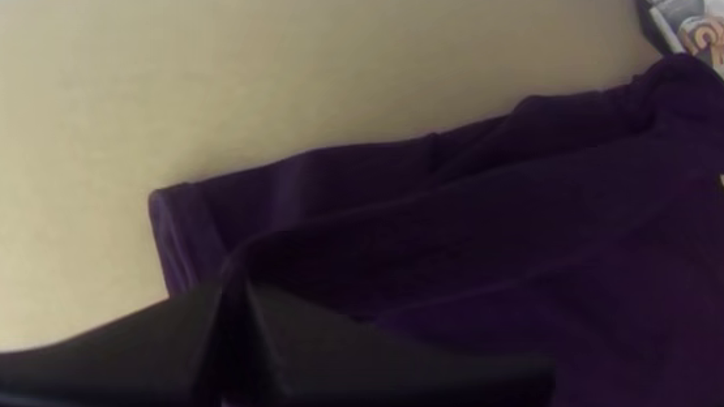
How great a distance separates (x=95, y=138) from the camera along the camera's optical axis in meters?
0.211

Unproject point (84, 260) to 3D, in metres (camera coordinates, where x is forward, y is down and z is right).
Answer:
(0.176, 0.028, -0.125)

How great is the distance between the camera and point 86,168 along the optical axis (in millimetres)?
201

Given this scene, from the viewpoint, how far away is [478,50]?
1.147 ft

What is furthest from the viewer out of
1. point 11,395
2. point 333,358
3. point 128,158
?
point 128,158

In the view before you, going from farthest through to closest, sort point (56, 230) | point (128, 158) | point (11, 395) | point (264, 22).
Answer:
point (264, 22) → point (128, 158) → point (56, 230) → point (11, 395)

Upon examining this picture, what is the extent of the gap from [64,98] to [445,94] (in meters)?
0.249

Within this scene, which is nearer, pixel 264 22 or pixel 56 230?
pixel 56 230

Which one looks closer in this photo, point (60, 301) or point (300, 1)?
point (60, 301)

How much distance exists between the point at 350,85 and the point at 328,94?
1.9 centimetres

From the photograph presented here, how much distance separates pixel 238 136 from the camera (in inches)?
9.37

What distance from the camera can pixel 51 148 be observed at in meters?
0.199

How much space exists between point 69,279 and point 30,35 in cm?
19.7

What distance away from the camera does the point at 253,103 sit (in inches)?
9.97

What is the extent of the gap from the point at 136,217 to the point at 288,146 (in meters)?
0.091

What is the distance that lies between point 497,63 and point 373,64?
11.7 cm

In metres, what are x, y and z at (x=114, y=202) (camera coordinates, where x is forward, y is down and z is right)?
(0.196, 0.001, -0.120)

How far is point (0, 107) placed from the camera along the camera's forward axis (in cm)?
20.1

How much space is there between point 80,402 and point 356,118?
0.247 meters

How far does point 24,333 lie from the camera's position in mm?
150

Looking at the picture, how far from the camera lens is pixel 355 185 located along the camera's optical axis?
23.1 centimetres

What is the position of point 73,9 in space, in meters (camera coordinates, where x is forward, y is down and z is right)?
(0.260, -0.146, -0.206)

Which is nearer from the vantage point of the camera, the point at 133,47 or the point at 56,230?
the point at 56,230
